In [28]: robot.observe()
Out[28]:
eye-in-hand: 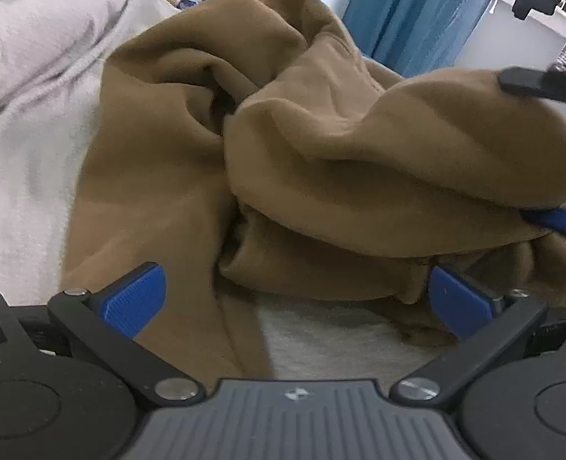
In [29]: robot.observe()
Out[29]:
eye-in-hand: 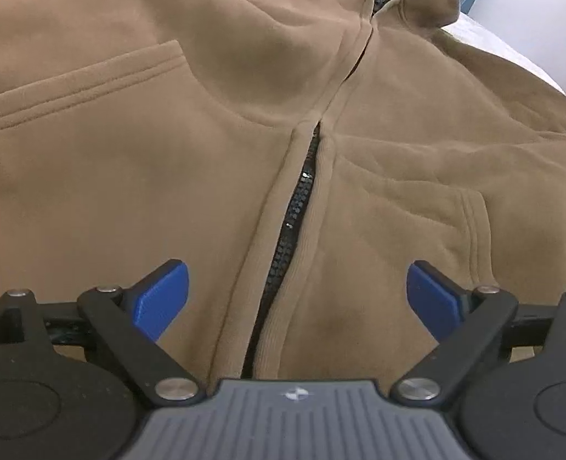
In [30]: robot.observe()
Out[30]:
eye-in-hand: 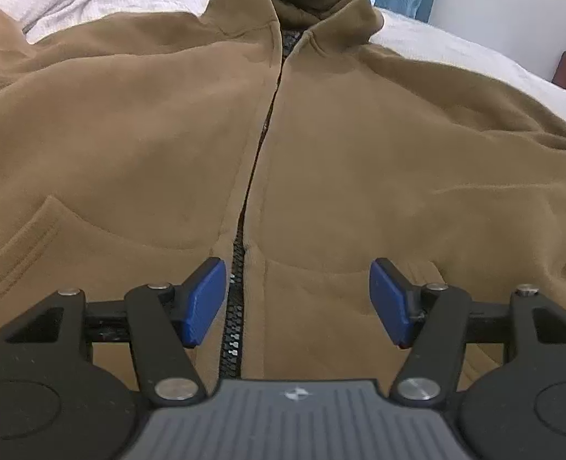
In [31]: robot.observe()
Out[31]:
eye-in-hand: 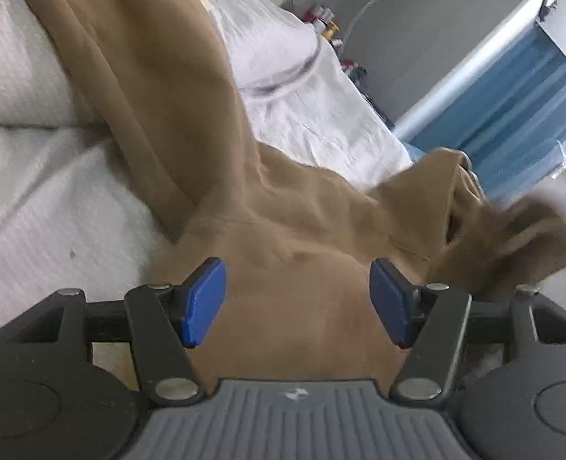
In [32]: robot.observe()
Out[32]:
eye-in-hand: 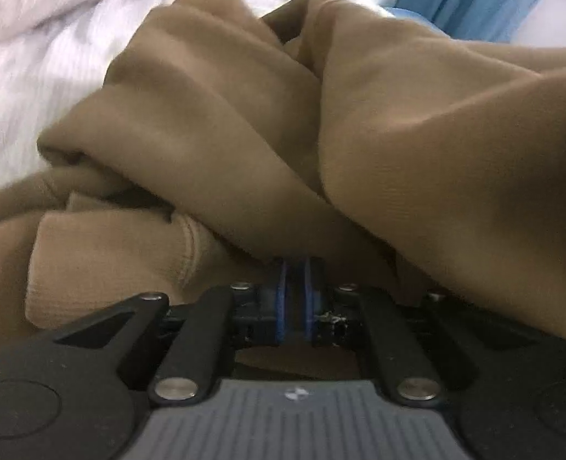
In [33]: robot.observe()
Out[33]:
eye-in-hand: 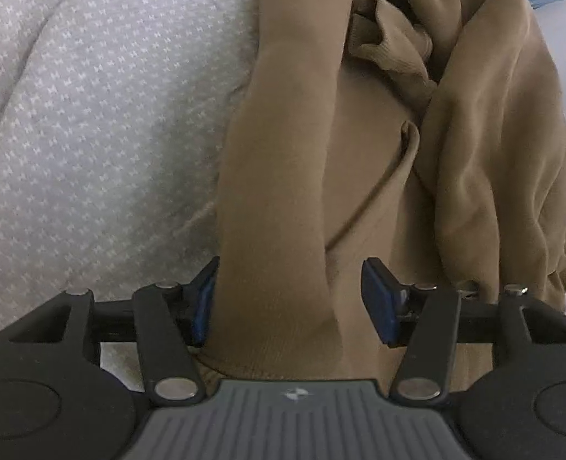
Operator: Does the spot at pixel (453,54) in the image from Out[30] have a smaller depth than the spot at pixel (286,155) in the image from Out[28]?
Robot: No
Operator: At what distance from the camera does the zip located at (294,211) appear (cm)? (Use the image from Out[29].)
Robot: 22.3
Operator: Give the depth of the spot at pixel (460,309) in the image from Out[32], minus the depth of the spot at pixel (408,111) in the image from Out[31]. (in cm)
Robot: -137.1
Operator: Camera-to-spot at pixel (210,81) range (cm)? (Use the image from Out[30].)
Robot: 38.0
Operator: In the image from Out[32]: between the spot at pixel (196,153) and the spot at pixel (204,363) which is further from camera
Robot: spot at pixel (196,153)
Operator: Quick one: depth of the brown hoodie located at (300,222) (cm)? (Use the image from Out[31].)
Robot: 38.7
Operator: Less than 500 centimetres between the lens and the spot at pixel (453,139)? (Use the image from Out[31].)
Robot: Yes
